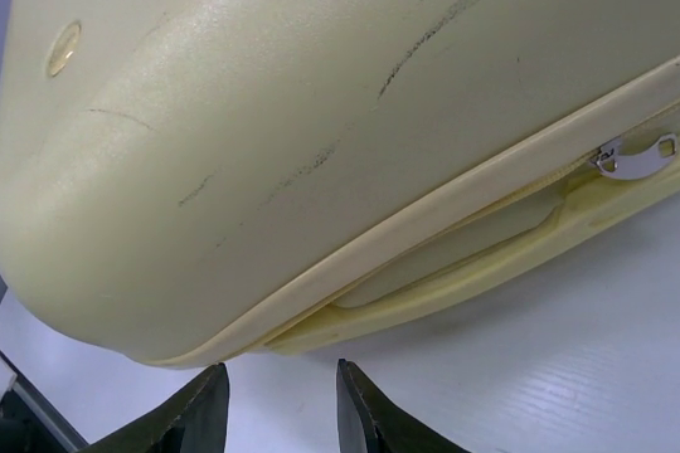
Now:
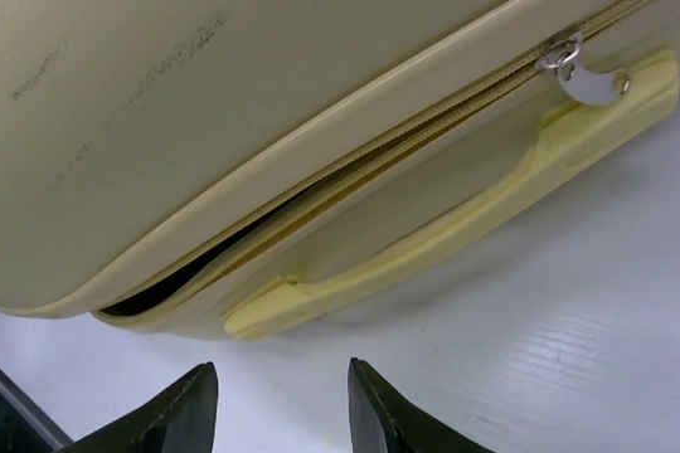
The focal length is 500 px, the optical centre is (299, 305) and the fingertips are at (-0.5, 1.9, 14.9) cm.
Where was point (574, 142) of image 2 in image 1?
[597, 207]
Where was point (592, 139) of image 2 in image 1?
[613, 205]
